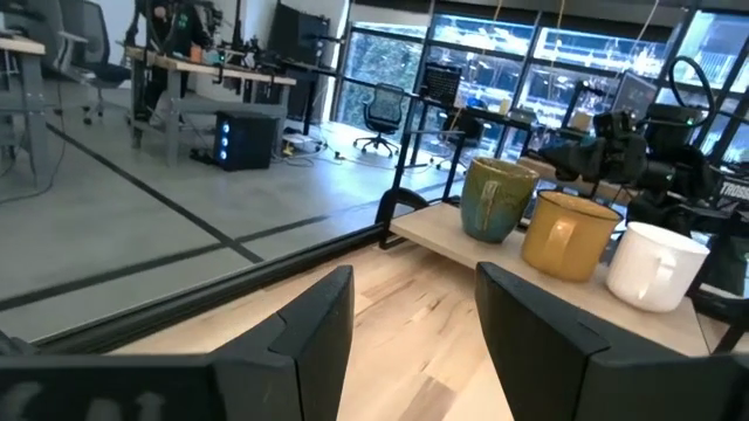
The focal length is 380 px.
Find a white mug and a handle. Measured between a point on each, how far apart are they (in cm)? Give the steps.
White mug: at (659, 257), depth ≈ 42.7 cm
Handle: at (563, 229), depth ≈ 46.3 cm
Offset across the image ≈ 9.7 cm
Depth offset = 46.3 − 42.7 = 3.6 cm
Total distance = √(offset across the image² + depth offset²) = √(9.7² + 3.6²) = 10.3 cm
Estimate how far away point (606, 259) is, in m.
0.592
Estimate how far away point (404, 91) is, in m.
4.636
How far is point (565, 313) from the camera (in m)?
0.072
